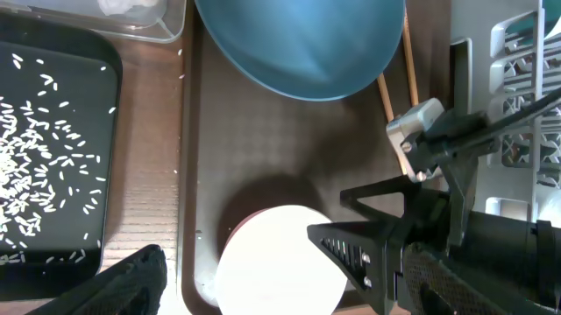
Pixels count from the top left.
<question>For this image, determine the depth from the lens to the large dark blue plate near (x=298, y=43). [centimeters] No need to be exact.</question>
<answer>about 29 centimeters</answer>
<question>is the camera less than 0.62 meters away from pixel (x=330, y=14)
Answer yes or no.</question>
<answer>yes</answer>
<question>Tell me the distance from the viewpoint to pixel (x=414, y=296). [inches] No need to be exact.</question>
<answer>about 4 inches</answer>
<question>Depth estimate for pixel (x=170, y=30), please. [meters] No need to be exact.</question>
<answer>about 0.25 meters</answer>
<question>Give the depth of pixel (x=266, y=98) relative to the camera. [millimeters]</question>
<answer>about 280 millimeters</answer>
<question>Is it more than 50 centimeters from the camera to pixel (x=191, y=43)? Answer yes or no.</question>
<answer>no</answer>
